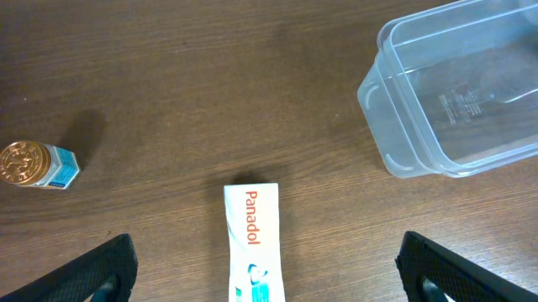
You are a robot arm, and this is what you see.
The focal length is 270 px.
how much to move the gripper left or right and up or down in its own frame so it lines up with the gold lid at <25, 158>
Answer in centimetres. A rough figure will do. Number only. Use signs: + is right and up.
[-21, -3]
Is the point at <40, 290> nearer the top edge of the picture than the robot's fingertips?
no
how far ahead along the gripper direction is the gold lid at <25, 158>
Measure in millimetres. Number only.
133
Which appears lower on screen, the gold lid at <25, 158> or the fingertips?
the fingertips
